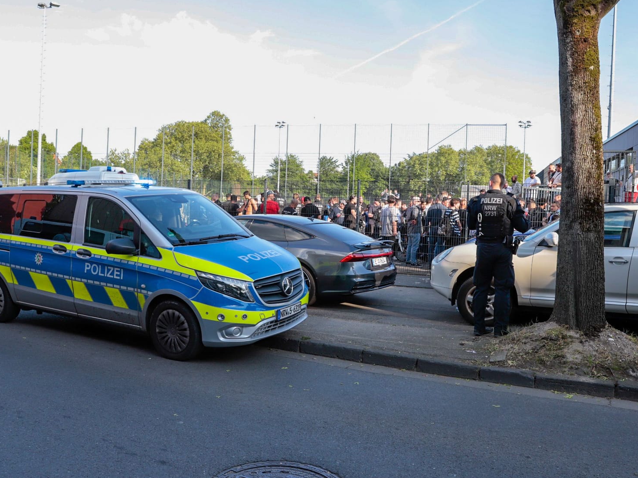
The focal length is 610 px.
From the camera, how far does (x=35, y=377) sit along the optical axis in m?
5.77

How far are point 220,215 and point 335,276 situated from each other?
8.17 feet

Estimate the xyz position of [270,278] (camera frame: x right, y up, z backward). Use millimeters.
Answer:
(-519, -417, -6516)

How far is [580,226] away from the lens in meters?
6.30

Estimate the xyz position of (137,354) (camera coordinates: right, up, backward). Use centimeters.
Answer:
(-200, -127, -669)

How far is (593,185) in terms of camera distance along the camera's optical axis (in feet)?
20.6

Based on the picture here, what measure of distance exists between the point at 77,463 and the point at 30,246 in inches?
172

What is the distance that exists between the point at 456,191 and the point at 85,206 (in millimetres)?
10215

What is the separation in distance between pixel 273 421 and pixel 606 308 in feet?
16.4

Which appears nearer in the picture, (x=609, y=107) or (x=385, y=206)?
(x=385, y=206)

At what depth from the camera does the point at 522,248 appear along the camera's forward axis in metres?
8.25

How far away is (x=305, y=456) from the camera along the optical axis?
4.12 metres

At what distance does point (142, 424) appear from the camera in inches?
182

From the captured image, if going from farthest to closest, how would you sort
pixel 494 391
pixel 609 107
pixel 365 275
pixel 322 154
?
pixel 609 107 → pixel 322 154 → pixel 365 275 → pixel 494 391

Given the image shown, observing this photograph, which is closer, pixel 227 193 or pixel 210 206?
pixel 210 206

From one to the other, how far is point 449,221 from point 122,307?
8.94 m

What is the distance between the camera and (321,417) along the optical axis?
4.90 m

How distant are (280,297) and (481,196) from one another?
9.00 ft

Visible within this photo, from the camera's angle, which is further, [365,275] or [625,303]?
[365,275]

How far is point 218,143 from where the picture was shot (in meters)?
24.7

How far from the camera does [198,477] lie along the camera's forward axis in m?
3.76

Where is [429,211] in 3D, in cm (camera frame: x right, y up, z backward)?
(254, 63, -1407)

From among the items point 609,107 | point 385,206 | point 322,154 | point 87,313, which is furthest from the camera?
point 609,107
